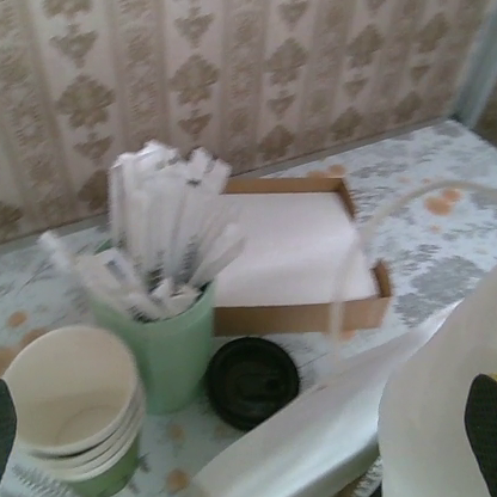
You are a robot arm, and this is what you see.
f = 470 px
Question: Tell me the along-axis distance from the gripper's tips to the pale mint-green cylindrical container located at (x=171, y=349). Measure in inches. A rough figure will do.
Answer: 9 in

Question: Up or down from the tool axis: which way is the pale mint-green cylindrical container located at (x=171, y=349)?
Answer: down

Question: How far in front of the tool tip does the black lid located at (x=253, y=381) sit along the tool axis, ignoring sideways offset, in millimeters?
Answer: 279 mm

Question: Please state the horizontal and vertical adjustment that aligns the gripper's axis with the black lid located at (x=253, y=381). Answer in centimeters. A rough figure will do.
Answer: right 2 cm, down 27 cm

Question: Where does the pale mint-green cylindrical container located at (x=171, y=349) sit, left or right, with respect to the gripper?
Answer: left

